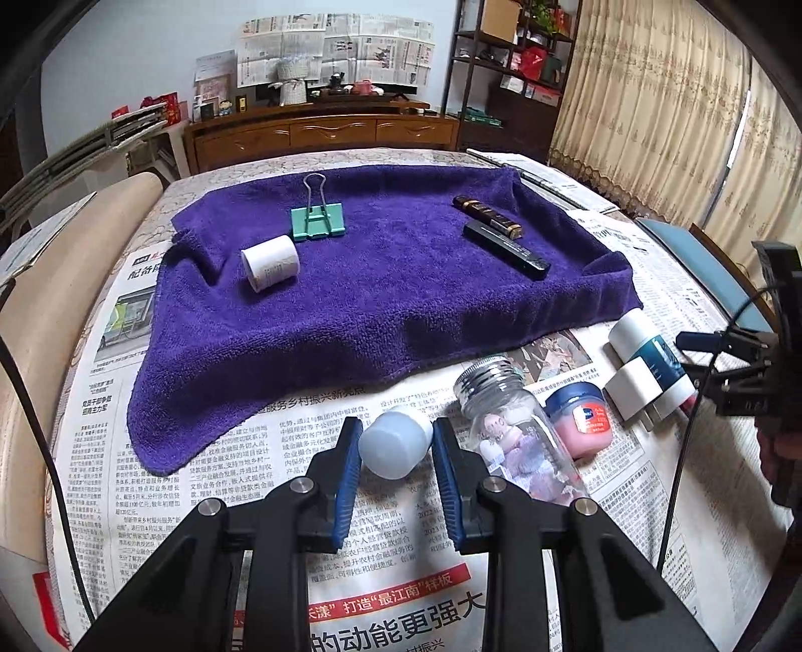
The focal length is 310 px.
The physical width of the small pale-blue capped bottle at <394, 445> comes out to 29 mm.
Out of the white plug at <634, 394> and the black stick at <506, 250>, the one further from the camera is the black stick.
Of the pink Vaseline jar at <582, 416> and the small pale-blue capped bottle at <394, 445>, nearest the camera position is the small pale-blue capped bottle.
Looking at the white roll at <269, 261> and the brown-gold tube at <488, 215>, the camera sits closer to the white roll.
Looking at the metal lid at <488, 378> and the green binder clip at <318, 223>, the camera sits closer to the metal lid.
